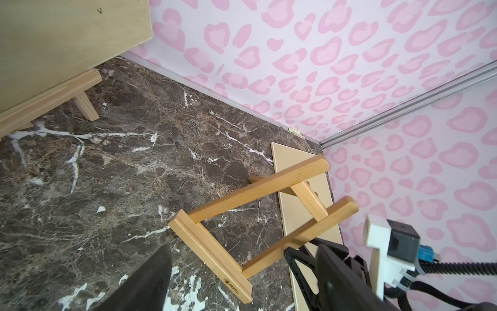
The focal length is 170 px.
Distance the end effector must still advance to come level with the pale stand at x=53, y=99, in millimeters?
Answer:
151 millimeters
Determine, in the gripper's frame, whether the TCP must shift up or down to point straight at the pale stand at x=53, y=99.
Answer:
up
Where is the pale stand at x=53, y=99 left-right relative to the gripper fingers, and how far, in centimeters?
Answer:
22.5 centimeters to the left
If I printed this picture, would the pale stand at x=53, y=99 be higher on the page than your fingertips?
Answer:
yes
